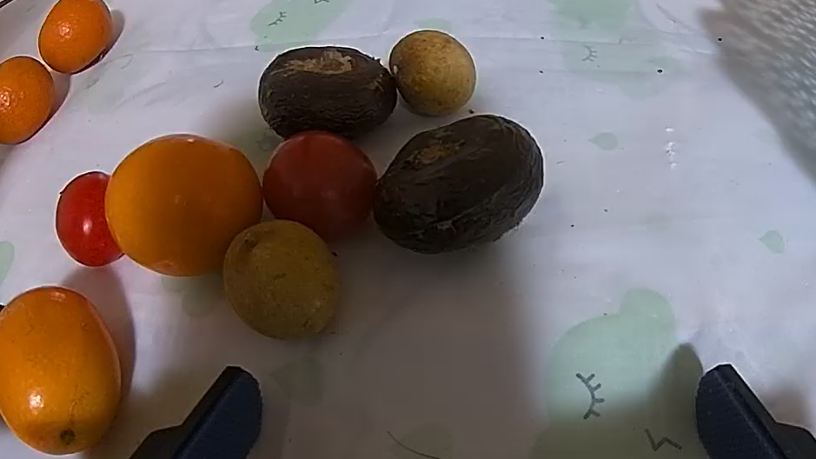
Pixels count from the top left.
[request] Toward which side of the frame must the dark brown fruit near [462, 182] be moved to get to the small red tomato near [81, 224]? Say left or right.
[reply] left
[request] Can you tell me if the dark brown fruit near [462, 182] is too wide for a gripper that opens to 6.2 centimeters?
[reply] No
